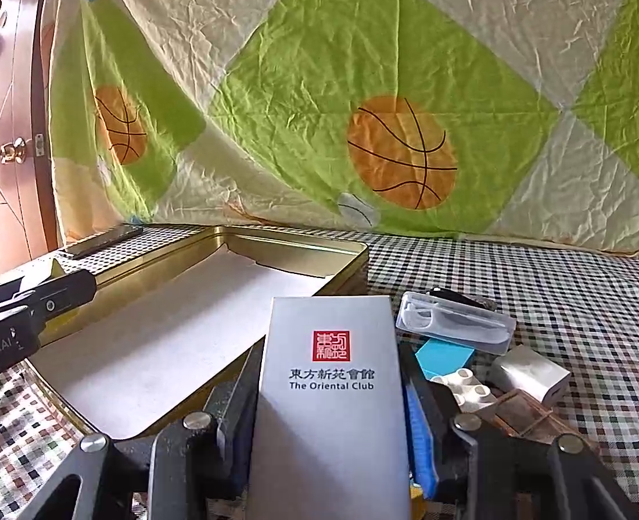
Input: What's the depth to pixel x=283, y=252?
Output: 39.1 cm
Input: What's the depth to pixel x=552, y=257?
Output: 42.2 cm
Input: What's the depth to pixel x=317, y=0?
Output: 41.3 cm
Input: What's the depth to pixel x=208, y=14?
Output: 45.3 cm
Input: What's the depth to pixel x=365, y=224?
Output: 53.8 cm
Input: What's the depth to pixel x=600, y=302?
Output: 30.3 cm
